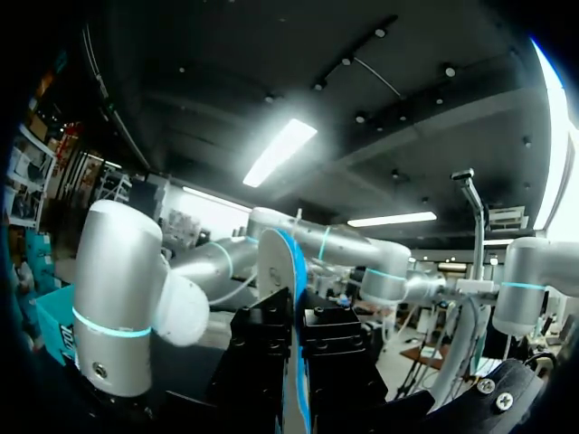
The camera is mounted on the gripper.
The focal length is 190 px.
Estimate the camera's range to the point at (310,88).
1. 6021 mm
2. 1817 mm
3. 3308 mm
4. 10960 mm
2. 1817 mm
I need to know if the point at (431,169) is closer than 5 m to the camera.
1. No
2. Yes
2. Yes
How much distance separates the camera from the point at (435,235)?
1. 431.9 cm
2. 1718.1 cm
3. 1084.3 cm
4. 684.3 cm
1. 431.9 cm
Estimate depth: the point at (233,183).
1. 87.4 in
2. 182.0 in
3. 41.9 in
2. 182.0 in
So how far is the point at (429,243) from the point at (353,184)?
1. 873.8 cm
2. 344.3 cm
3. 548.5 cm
2. 344.3 cm
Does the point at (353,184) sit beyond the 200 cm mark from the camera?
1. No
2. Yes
2. Yes
